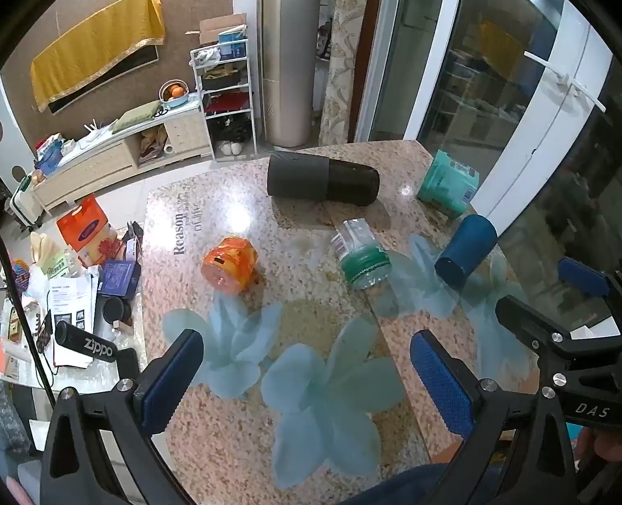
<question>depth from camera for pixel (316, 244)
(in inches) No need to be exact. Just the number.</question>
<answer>15</answer>
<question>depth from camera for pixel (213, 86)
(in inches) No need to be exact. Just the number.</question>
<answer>44</answer>
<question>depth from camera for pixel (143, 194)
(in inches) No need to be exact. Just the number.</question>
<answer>56</answer>
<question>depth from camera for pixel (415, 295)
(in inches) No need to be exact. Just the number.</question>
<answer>13</answer>
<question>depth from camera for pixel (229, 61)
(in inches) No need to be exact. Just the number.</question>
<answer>40</answer>
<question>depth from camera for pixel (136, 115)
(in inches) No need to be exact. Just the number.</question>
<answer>46</answer>
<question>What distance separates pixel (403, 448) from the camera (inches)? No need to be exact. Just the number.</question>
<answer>9</answer>
